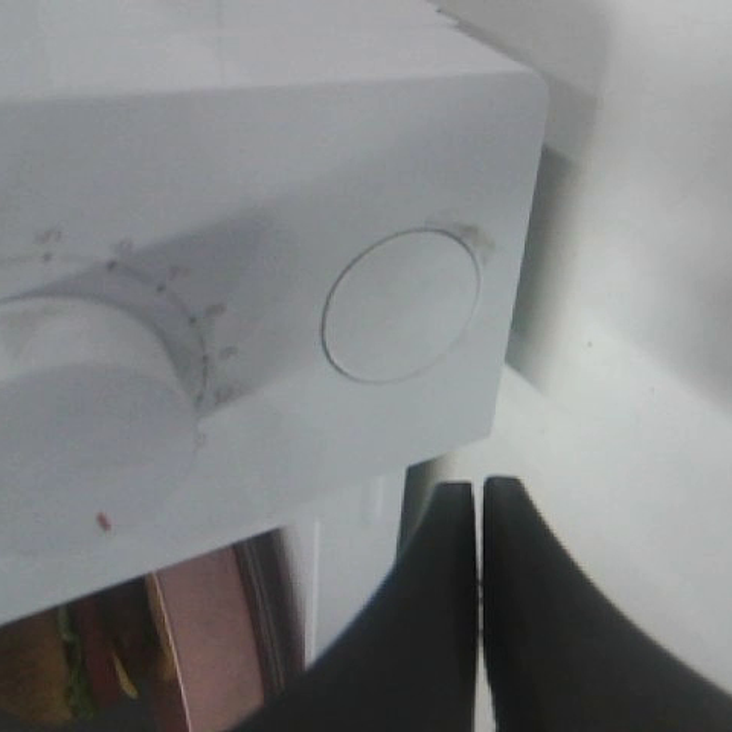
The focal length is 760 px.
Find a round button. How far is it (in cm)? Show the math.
Position in the image: (401, 305)
Edge pixels: (337, 369), (462, 244)
Apparent span = sqrt((462 - 337)**2 + (369 - 244)**2) = 177 px
True span ~ 3.4 cm
Depth = focal length * true span / apparent span = 760 * 3.4 / 177 = 14.6 cm
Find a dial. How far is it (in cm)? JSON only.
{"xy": [63, 397], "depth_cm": 10.3}
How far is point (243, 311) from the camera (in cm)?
12.8
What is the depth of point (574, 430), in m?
0.18
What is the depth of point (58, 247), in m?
0.11
